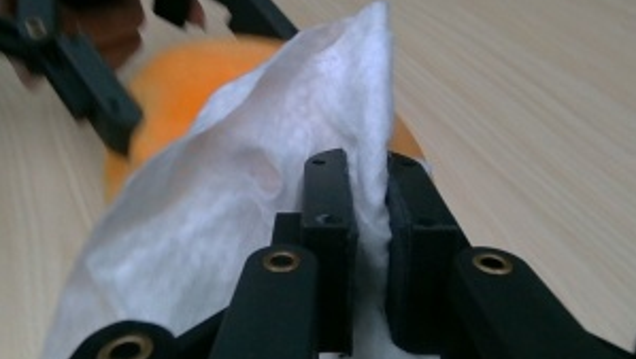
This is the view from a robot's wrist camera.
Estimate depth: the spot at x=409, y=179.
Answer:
3.6 inches
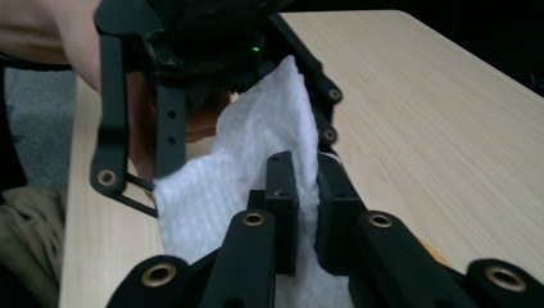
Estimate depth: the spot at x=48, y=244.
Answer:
10.8 inches
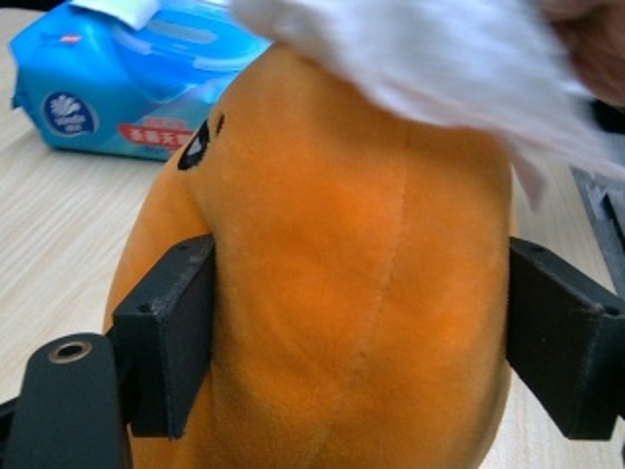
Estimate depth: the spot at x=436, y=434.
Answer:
3.0 inches
